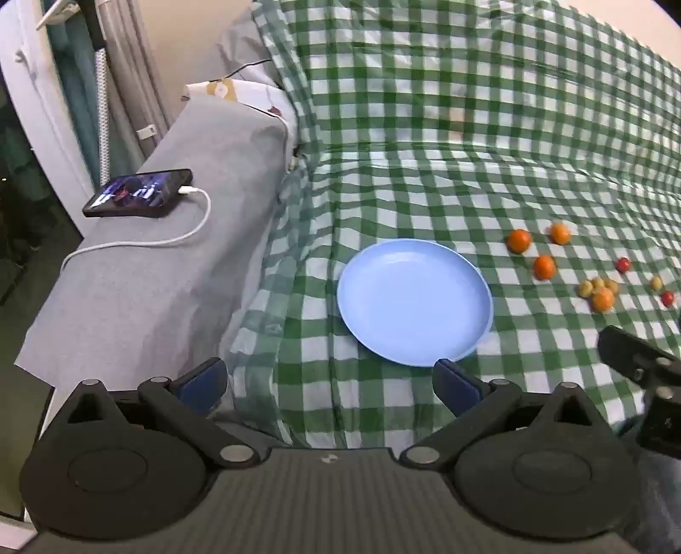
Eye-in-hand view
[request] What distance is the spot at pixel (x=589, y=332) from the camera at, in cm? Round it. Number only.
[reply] 33
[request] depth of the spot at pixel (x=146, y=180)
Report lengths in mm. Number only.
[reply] 326
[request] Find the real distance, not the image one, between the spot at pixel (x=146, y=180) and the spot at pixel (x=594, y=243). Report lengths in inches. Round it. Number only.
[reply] 29
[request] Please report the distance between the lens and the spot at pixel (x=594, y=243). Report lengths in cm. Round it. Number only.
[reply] 43
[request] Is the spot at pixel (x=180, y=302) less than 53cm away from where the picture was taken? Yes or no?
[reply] yes
